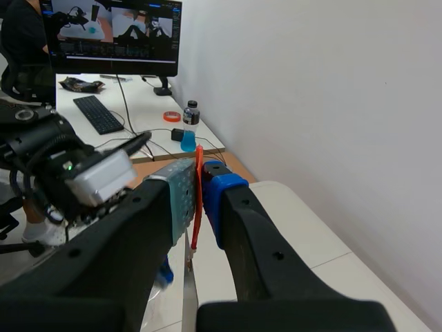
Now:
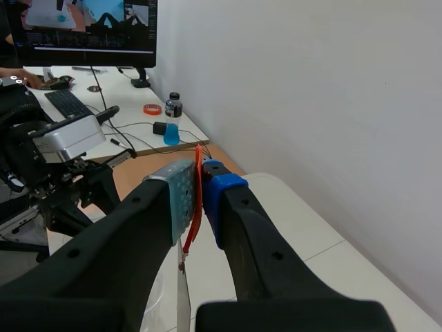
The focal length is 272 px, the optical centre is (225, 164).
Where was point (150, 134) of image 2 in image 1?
[168, 140]
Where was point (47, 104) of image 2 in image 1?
[76, 111]
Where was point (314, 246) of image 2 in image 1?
[319, 256]
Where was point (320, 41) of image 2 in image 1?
[334, 53]
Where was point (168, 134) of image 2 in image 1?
[185, 141]
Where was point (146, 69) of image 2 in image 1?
[168, 78]
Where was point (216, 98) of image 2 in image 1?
[233, 107]
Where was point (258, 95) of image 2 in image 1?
[273, 105]
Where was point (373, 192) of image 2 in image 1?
[385, 205]
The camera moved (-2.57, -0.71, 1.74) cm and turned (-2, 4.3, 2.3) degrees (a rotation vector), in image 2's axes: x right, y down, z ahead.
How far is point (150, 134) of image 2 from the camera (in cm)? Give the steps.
Match in image 1: (168, 140)
Lens distortion: small
Without the rotation = (168, 140) rotated by (2, -4.3, -2.3) degrees = (145, 133)
Parallax in x = 145 − 150 = -5 px, too small to triangulate
Estimated depth ≈ 118.7 cm
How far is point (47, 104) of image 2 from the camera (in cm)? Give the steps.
Match in image 1: (76, 111)
Lens distortion: small
Without the rotation = (76, 111) rotated by (2, -4.3, -2.3) degrees = (45, 105)
Parallax in x = 45 − 47 = -2 px, too small to triangulate
Estimated depth ≈ 124.8 cm
